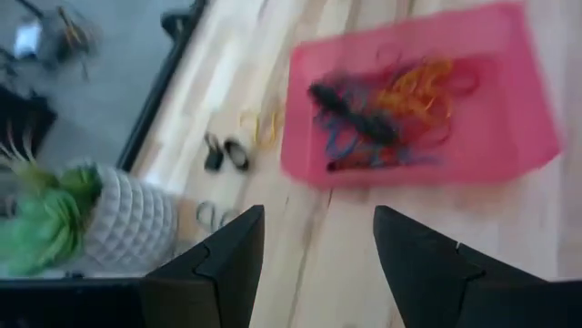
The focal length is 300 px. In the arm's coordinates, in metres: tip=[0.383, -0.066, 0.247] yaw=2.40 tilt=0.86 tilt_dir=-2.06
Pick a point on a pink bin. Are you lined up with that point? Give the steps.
Pink bin: at (502, 144)
Where the gripper would land if it went straight down: (367, 283)
Error right in the picture ≈ 0.159 m
Error up in the picture ≈ 0.134 m
Picture right, in the arm's axes = (cos(yaw), sin(yaw)) = (cos(2.40), sin(2.40)) = (-0.737, 0.675)
Picture up, in the arm's axes = (-sin(yaw), cos(yaw)) = (-0.675, -0.737)
Move = error right × picture right + error up × picture up = 0.159 × (-0.737, 0.675) + 0.134 × (-0.675, -0.737) = (-0.208, 0.009) m
Goal = tip + move = (0.383, -0.066) + (-0.208, 0.009) = (0.175, -0.057) m
Length of the move = √((-0.208)² + 0.009²) = 0.208 m
Lined up (within 0.02 m)? 0.208 ≥ 0.02, so no
